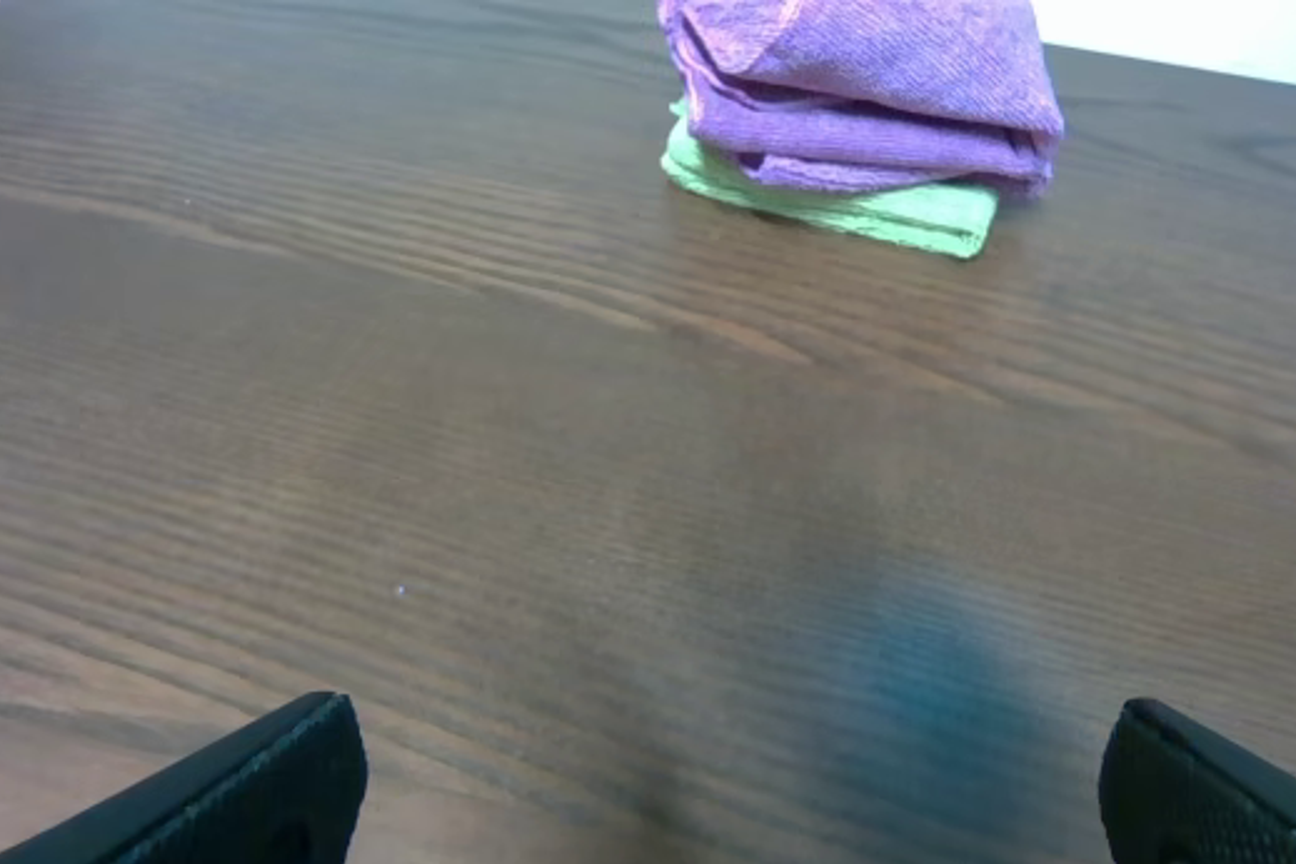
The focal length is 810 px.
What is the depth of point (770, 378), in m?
0.307
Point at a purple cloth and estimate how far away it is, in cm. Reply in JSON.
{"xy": [860, 96], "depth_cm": 31.6}
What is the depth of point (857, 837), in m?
0.203
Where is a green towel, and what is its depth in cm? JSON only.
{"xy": [932, 216], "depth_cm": 35.3}
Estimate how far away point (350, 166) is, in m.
0.383
